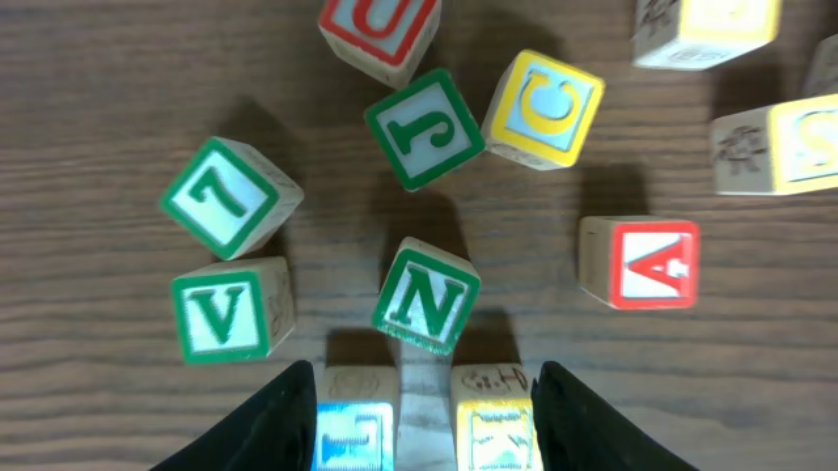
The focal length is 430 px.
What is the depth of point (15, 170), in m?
0.17
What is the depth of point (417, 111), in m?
0.14
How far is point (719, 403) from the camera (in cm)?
17.9
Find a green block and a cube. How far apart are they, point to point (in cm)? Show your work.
Green block: pixel (432, 283), depth: about 14.1 cm
Cube: pixel (638, 249), depth: about 14.1 cm
Difference across the image: about 6.9 cm
Depth difference = 14.1 - 14.1 = 0.0 cm
Total distance = sqrt(difference across the image^2 + depth difference^2) = sqrt(6.9^2 + 0.0^2) = 6.9 cm
